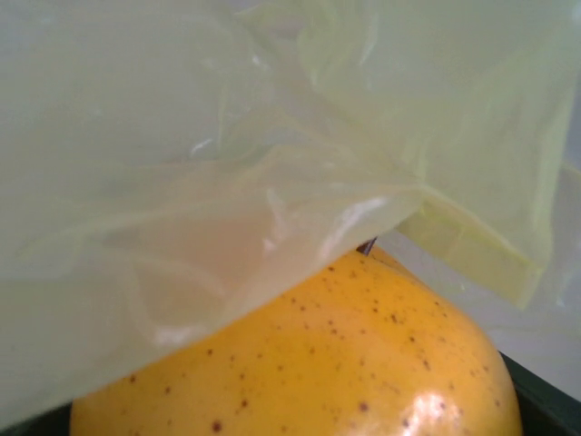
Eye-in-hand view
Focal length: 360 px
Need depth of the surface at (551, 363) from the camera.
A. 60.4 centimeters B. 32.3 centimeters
B. 32.3 centimeters
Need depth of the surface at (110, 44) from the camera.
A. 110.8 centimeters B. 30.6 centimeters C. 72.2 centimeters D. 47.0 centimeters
B. 30.6 centimeters
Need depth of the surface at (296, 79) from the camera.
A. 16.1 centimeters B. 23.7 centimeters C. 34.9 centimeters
C. 34.9 centimeters
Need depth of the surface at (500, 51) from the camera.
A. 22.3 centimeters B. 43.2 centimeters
B. 43.2 centimeters
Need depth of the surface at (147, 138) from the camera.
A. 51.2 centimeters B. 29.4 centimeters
B. 29.4 centimeters
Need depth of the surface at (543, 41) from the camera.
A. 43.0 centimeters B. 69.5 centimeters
A. 43.0 centimeters
